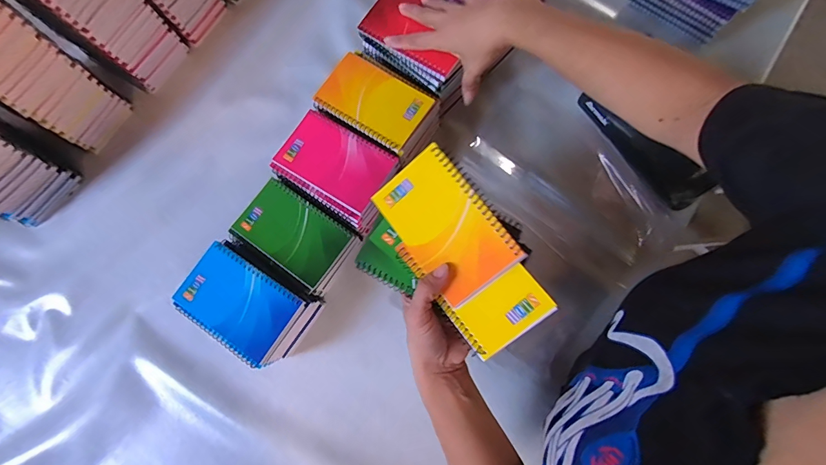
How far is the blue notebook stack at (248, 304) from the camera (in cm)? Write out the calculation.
Endpoints: (195, 266), (297, 343)
Actual span ≈ 15.7 cm
Apparent span = sqrt((297 - 195)^2 + (343 - 266)^2) = 128 px
Focal length ≈ 400 px
Distance from the camera = focal length * actual span / apparent span = 400 * 15.7 / 128 = 49.1 cm
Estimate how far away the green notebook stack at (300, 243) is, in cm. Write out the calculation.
Endpoints: (248, 204), (338, 268)
Actual span ≈ 14.2 cm
Apparent span = sqrt((338 - 248)^2 + (268 - 204)^2) = 110 px
Distance from the camera = focal length * actual span / apparent span = 400 * 14.2 / 110 = 51.6 cm
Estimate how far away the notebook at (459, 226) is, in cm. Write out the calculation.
Endpoints: (397, 174), (487, 286)
Actual span ≈ 13.2 cm
Apparent span = sqrt((487 - 397)^2 + (286 - 174)^2) = 144 px
Distance from the camera = focal length * actual span / apparent span = 400 * 13.2 / 144 = 36.7 cm
